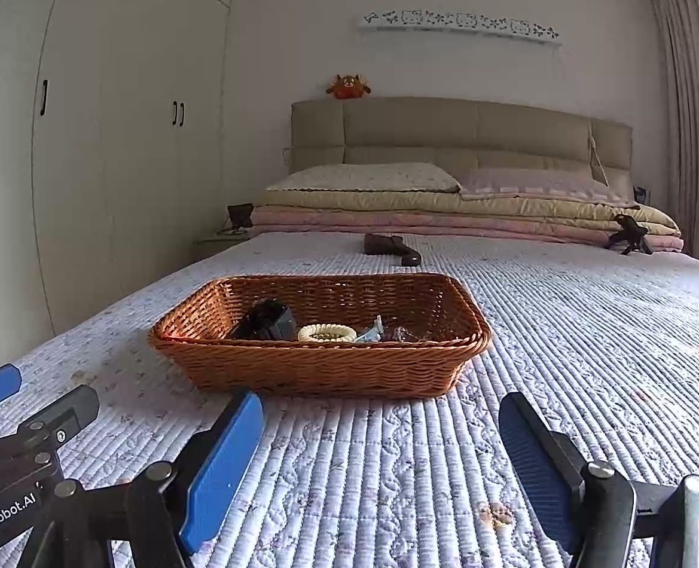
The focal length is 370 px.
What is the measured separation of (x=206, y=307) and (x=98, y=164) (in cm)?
122.0

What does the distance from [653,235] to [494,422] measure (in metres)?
1.334

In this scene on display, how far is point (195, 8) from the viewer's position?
4.882 feet

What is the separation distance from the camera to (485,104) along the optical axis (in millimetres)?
1623

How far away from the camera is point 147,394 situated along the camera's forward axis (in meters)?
0.296

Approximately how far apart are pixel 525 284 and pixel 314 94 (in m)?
1.726

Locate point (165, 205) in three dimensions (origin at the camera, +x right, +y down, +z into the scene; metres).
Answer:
(-0.897, -0.380, 1.601)

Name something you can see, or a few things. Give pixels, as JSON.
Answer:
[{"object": "cream bead bracelet", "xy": [327, 332]}]

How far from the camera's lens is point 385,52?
174.3 cm

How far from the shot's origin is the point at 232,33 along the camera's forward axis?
184.2 centimetres

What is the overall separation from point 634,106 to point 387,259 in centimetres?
201.4

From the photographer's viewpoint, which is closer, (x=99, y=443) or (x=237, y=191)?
(x=99, y=443)

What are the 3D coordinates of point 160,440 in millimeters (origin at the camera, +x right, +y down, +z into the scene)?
(-147, 117, 237)

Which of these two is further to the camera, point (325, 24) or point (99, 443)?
point (325, 24)

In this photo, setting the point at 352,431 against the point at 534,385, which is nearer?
the point at 352,431

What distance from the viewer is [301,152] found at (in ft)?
6.040

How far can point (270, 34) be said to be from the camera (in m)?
1.812

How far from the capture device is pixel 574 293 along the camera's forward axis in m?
0.566
